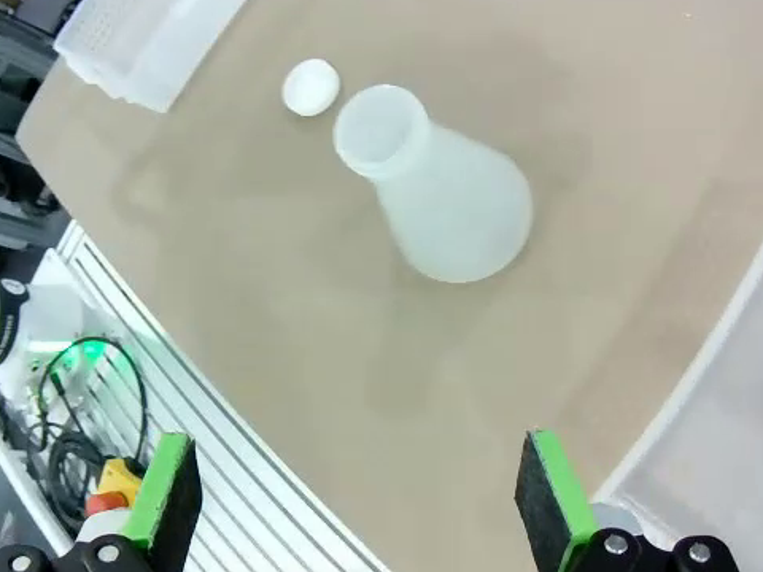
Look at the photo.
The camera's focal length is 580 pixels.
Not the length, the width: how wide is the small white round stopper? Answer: 2.2 inches.
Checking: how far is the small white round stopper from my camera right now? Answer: 19.9 inches.
